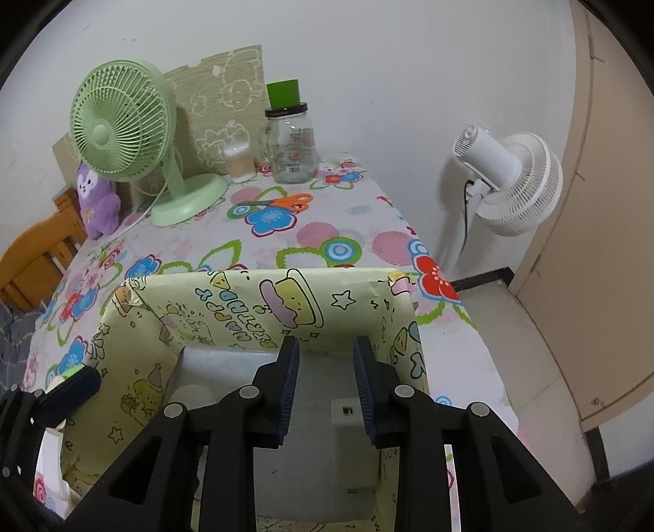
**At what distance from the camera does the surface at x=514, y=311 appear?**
Roughly 100.9 cm.

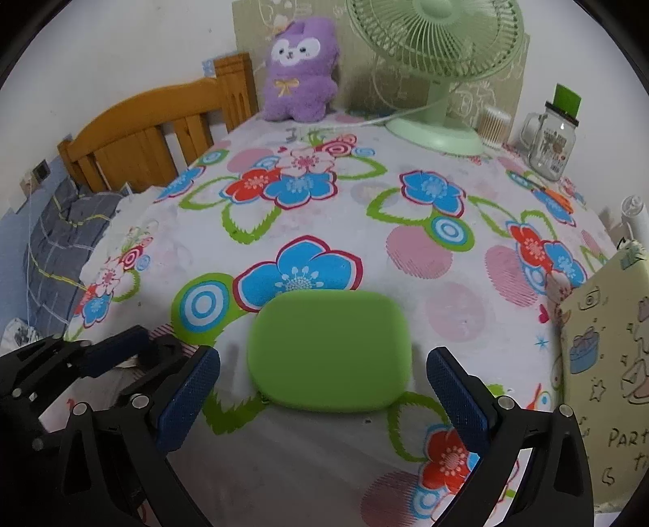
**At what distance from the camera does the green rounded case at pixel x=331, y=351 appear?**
Roughly 12.6 cm.

